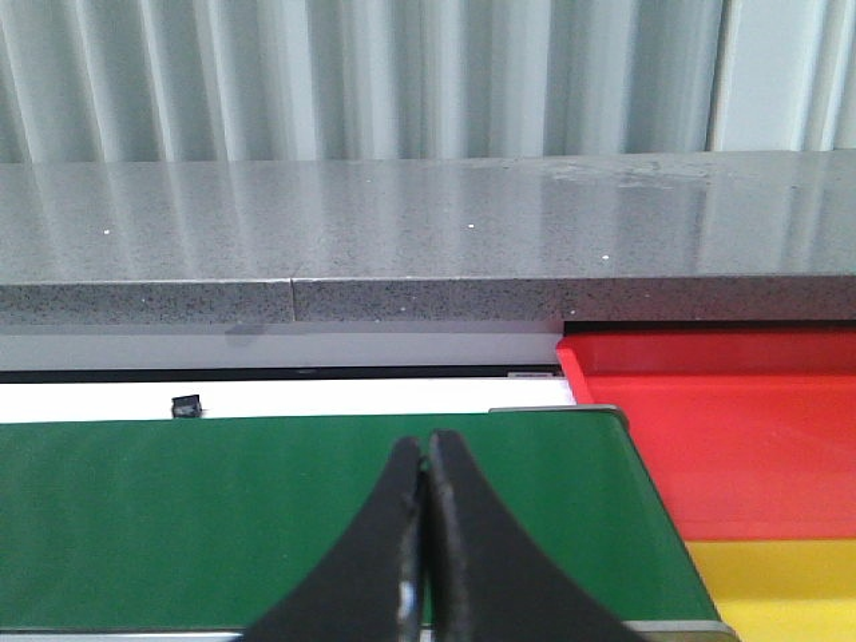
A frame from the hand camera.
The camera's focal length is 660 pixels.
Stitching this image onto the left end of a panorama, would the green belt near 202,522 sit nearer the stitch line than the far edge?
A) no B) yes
A) no
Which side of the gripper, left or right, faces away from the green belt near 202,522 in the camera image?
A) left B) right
B) right
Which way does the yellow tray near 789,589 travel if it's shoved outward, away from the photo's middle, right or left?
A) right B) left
A) right
